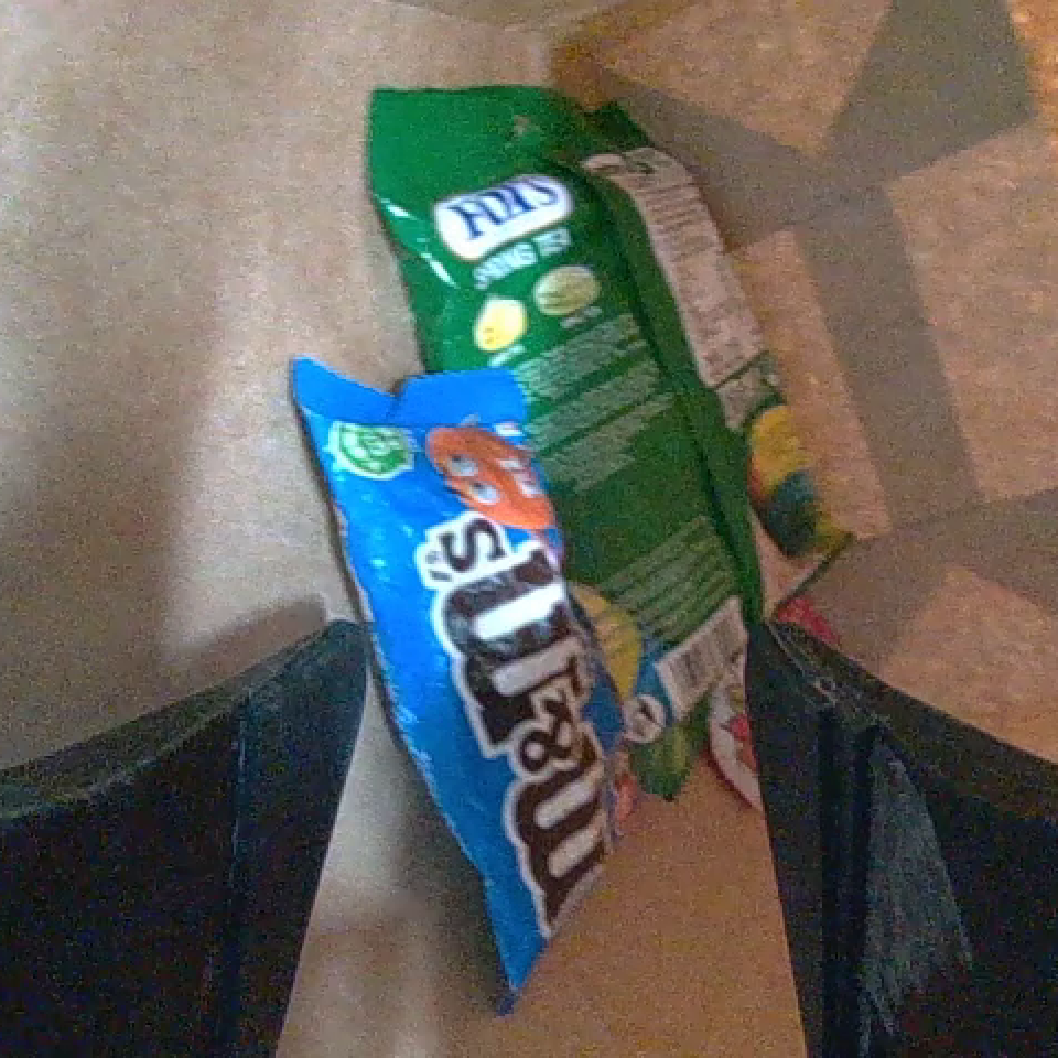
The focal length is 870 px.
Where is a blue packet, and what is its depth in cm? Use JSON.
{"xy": [492, 640], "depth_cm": 16.7}
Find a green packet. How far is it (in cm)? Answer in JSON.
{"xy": [591, 375], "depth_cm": 21.6}
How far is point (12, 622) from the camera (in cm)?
12.8
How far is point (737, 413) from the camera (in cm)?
24.9
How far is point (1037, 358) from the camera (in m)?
0.239
